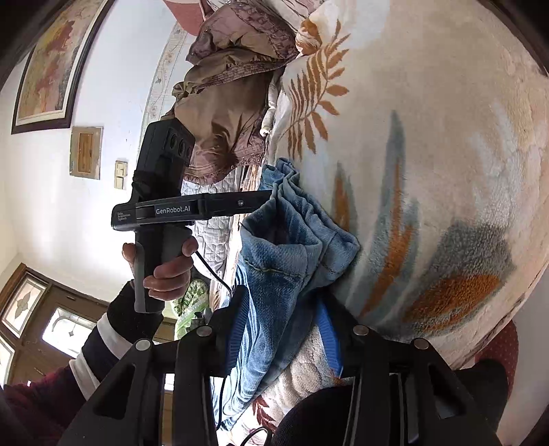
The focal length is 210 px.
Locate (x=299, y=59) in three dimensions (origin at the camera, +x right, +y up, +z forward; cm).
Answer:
(2.4, 20.3, 18.0)

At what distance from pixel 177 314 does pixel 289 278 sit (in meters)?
1.01

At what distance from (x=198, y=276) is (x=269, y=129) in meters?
0.83

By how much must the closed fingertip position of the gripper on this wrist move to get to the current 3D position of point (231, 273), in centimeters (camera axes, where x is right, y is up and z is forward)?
(-13.0, -6.6, 42.7)

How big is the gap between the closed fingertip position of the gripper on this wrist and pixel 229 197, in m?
0.08

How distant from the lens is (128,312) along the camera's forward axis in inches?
7.66

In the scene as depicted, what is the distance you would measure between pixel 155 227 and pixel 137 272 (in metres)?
0.06

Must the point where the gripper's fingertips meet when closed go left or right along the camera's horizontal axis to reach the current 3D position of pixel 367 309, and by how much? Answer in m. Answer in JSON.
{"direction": "right", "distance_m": 0.040}

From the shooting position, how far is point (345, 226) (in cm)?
10.7

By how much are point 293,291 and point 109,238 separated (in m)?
1.51

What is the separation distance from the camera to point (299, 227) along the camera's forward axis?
122mm

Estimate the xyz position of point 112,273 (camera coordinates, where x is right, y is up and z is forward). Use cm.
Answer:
(-125.5, -28.6, 121.9)

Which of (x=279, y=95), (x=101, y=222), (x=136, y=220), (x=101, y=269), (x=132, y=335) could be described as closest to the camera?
(x=136, y=220)

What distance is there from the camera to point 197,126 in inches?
17.14

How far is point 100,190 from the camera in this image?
92.9cm

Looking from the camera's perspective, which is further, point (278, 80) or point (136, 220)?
point (278, 80)

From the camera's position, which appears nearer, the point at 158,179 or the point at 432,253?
the point at 432,253

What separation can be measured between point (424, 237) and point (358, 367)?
53mm

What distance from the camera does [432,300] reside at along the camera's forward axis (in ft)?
0.21

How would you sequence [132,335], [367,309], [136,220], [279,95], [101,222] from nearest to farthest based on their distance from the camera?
[367,309] < [136,220] < [132,335] < [279,95] < [101,222]

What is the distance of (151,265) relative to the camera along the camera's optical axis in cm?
18.8

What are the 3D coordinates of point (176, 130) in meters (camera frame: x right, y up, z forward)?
(-0.106, 0.110, 0.182)

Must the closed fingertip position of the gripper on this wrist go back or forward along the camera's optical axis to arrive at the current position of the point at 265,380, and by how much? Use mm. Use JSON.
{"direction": "forward", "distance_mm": 23}

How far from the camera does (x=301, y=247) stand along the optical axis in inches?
4.12

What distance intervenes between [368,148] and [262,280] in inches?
3.36

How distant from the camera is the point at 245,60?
1.035 feet

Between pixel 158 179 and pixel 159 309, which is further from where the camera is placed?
pixel 159 309
